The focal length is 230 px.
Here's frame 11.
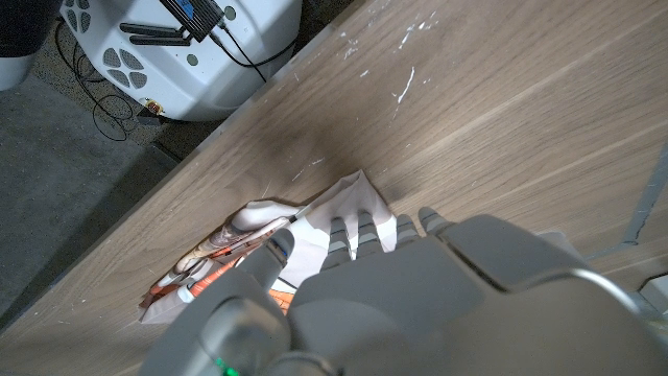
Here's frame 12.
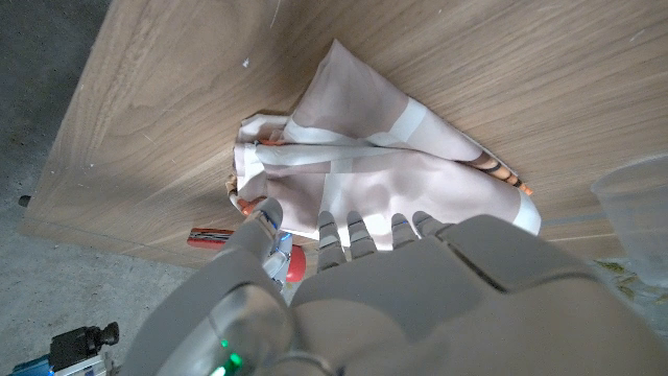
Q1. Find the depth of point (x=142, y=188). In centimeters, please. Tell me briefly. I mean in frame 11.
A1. From the lens, point (x=142, y=188) is about 106.3 centimetres away.

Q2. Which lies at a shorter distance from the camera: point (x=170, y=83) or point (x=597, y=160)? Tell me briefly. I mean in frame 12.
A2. Measured from the camera, the closer of point (x=170, y=83) and point (x=597, y=160) is point (x=170, y=83).

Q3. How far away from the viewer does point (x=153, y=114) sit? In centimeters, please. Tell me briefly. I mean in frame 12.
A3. Along the camera's viewing axis, point (x=153, y=114) is 20.5 centimetres out.

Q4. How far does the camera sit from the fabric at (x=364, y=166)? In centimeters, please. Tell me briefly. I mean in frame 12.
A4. Seen from the camera, the fabric at (x=364, y=166) lies at a depth of 19.5 centimetres.

